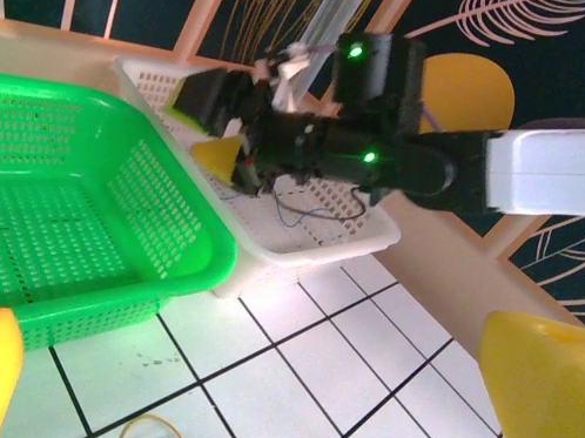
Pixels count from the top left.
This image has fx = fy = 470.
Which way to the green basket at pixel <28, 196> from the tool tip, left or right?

Left.

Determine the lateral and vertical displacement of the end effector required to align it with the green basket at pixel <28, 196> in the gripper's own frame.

Left: 21.3 centimeters / down: 15.8 centimeters.

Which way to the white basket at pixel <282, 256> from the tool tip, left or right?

Right.

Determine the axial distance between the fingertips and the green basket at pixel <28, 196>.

Roughly 32.3 centimeters.

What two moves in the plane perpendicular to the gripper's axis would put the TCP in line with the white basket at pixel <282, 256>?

Right: 3.2 centimeters / down: 17.5 centimeters.

